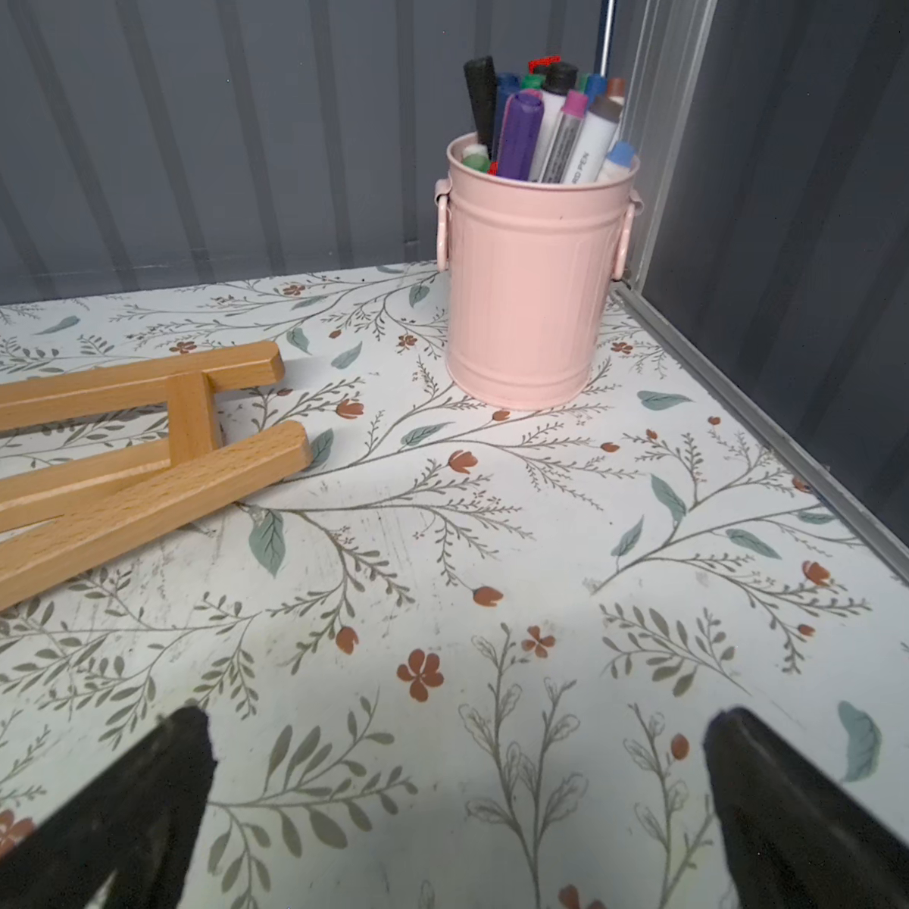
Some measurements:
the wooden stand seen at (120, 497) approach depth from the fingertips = 10.8cm
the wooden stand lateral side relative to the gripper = Left
